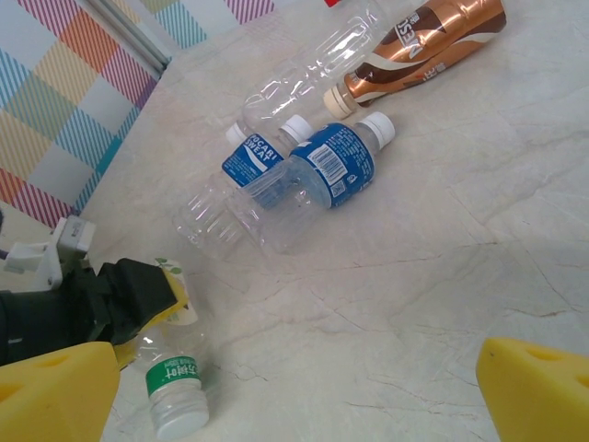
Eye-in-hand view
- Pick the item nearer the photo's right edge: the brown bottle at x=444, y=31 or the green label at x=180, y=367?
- The brown bottle
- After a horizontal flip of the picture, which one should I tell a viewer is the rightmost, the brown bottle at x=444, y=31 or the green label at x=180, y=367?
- The green label
